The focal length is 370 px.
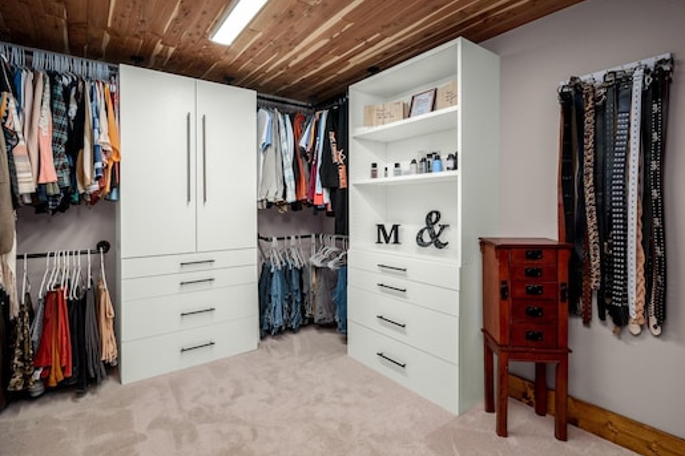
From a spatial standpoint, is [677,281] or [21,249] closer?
[677,281]

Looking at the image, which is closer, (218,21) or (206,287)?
(218,21)

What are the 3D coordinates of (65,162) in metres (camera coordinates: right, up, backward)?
(-1.72, 0.41, -2.16)

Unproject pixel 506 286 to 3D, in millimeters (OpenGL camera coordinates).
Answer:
(854, -304, -1995)

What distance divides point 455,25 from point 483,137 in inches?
28.5

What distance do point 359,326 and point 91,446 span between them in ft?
5.81

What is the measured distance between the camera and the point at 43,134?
6.79 feet

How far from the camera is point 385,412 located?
7.16 feet

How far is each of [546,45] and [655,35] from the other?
0.51m

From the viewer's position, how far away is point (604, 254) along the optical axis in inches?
78.8

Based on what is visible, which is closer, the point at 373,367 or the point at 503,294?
the point at 503,294

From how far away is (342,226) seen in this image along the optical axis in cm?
323

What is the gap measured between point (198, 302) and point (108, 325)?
59 cm

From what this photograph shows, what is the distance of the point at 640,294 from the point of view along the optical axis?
1.89 meters

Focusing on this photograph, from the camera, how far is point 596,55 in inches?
79.7

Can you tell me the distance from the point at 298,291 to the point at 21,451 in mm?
2105

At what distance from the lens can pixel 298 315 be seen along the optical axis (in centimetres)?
343

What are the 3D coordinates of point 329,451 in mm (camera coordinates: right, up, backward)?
(-72, -1089, -1833)

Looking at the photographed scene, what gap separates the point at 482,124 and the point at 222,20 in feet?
5.57

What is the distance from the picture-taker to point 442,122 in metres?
2.50

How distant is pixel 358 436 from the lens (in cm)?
195
